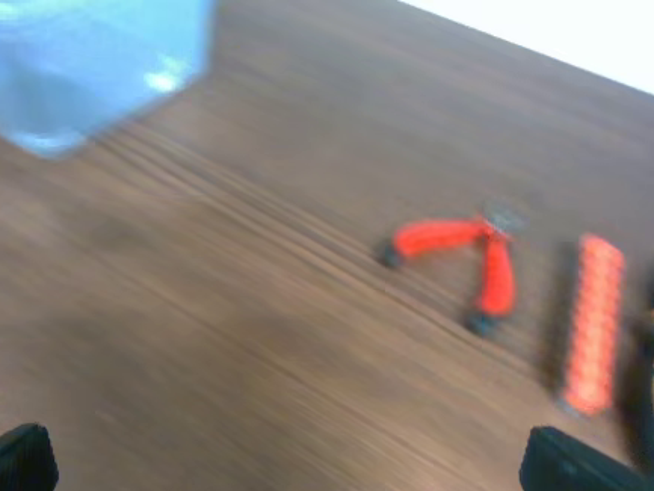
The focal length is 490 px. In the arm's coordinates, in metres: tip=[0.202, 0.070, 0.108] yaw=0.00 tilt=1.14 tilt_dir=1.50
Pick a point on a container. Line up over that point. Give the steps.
Container: at (49, 67)
Going straight down, the gripper lands: below the image
Offset right in the image ~ -0.125 m
Offset up in the image ~ 0.224 m
Image right, in the arm's axes = (cos(yaw), sin(yaw)) = (cos(0.00), sin(0.00)) = (1.000, 0.000)
Image up, in the arm's axes = (-sin(yaw), cos(yaw)) = (0.000, 1.000)
Move = offset right * image right + offset up * image up = -0.125 * (1.000, 0.000) + 0.224 * (0.000, 1.000) = (-0.125, 0.224) m
Goal = tip + move = (0.202, 0.070) + (-0.125, 0.224) = (0.077, 0.294) m
Distance to move = sqrt((-0.125)**2 + 0.224**2) = 0.257 m
Lined up to begin with (within 0.02 m)? 0.257 >= 0.02, so no
